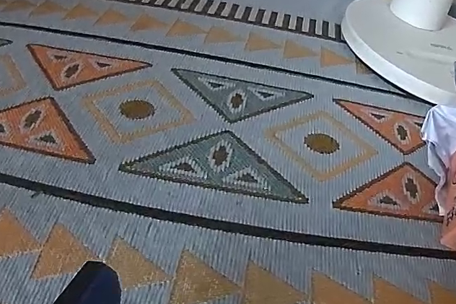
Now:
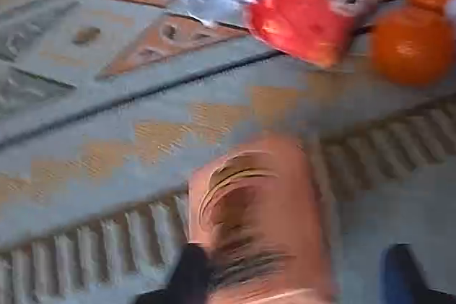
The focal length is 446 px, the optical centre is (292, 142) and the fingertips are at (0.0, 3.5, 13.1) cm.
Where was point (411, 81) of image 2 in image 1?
out of view
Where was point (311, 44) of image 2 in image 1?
out of view
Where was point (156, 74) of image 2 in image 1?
[395, 229]
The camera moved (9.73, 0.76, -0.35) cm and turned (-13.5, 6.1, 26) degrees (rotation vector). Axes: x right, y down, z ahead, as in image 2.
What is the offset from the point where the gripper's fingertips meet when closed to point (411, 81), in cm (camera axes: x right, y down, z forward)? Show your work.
In image 1: out of view, so can't triangulate
Depth by eye ≈ 19.5 cm
Right of the camera ≈ 5.4 cm
Down from the camera ≈ -2.7 cm
From the fingertips = (right, down, depth) − fingertips = (5.4, -2.7, 19.5) − (0.0, 3.5, 13.1) = (5.4, -6.2, 6.4) cm
Between the fingers? no
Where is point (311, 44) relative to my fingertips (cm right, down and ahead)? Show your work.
In image 1: out of view, so can't triangulate
Depth by eye ≈ 20.3 cm
Right of the camera = (x − centre x) × depth ÷ focal length = (311 − 292) × 20.3 ÷ 446 = 0.9 cm
Down from the camera = (y − centre y) × depth ÷ focal length = (44 − 142) × 20.3 ÷ 446 = -4.5 cm
From the fingertips = (right, down, depth) − fingertips = (0.9, -4.5, 20.3) − (0.0, 3.5, 13.1) = (0.9, -8.0, 7.2) cm
Between the fingers? no
